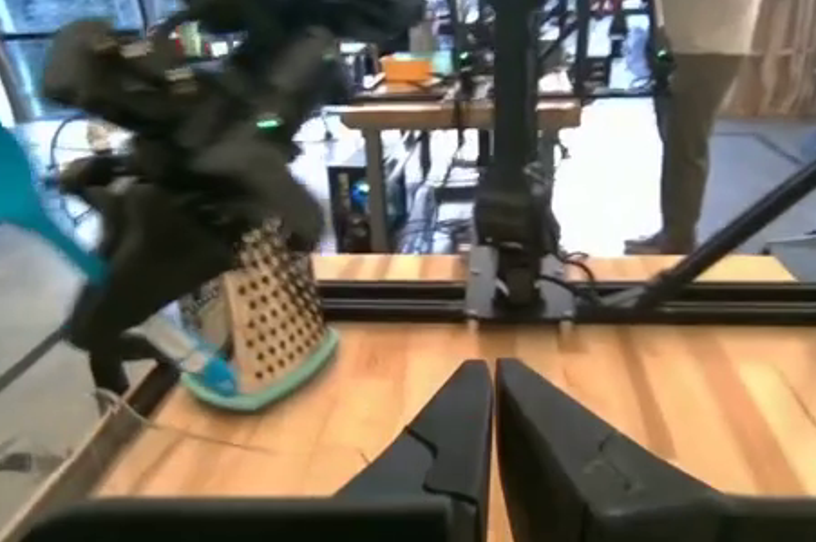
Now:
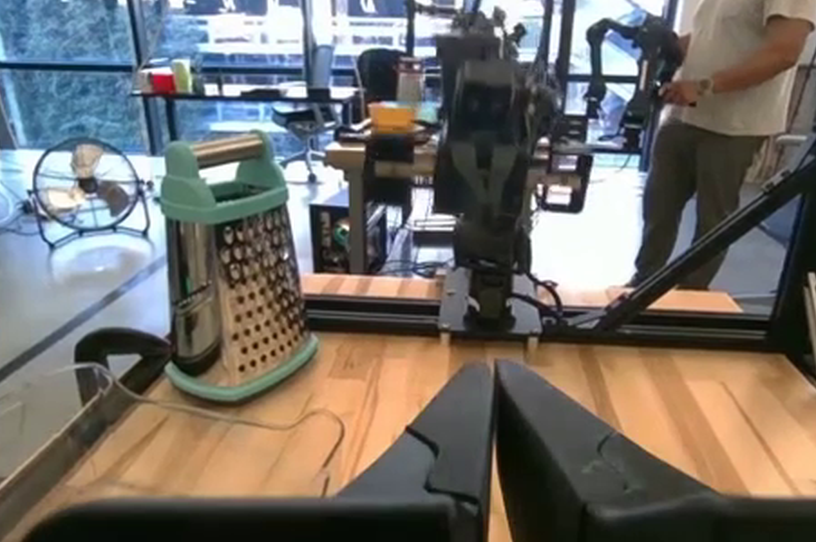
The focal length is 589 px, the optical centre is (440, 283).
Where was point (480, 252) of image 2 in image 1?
[503, 232]
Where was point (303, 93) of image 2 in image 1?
hidden
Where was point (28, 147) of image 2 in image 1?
[44, 119]
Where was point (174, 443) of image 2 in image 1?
[195, 459]
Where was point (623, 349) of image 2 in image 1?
[664, 329]
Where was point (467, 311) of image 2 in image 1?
[495, 295]
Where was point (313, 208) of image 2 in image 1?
[331, 170]
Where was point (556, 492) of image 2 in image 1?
on the gripper
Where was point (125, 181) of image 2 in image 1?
hidden
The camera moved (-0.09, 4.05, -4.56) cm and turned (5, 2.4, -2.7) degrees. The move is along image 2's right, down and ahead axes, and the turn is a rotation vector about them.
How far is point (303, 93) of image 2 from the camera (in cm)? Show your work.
Match in image 1: hidden, so can't triangulate
Depth by eye: about 396.0 cm
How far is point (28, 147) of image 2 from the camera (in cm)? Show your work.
Match in image 1: (44, 119)
Lens distortion: small
Corrected for the turn = (44, 119) rotated by (-5, -2.4, 2.7) degrees = (23, 150)
Shift in x = 23 - 28 = -5 px, too small to triangulate
Depth by eye: about 462.0 cm
